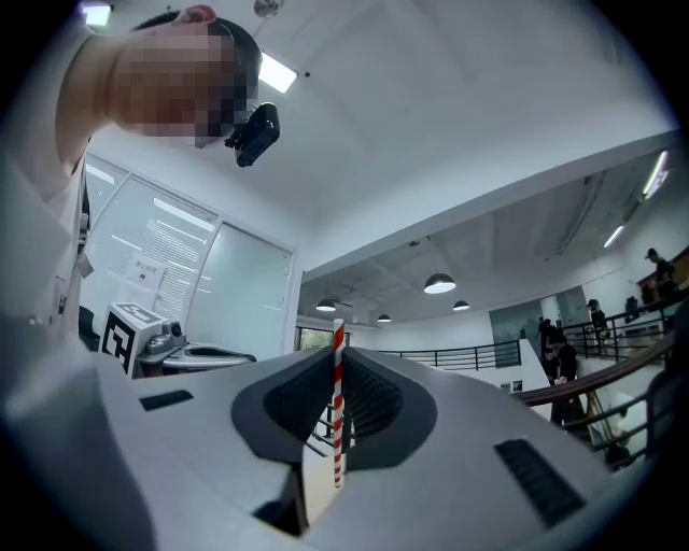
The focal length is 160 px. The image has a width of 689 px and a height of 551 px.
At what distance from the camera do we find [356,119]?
1.58 m

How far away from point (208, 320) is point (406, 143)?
2850 millimetres

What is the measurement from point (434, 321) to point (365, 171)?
629.2 cm

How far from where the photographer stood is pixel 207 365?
131mm

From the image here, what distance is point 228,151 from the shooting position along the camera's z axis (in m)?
1.62

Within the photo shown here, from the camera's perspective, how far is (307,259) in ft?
7.03

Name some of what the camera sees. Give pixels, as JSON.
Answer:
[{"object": "straw", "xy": [337, 398]}]

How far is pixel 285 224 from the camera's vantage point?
2.04 m

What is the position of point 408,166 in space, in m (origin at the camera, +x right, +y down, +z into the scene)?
(0.682, -1.106, 1.466)

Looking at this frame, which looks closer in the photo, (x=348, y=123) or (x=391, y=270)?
(x=348, y=123)

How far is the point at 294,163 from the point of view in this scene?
2.13 metres

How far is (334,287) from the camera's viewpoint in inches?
234.28

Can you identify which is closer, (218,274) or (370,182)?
(218,274)

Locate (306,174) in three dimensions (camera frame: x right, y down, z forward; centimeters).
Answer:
(-58.2, -152.8, 231.6)

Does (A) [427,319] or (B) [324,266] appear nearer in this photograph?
(B) [324,266]

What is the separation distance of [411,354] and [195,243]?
744.0 centimetres

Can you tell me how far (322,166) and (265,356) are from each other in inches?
102.47

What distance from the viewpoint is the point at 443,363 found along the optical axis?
5.27 m
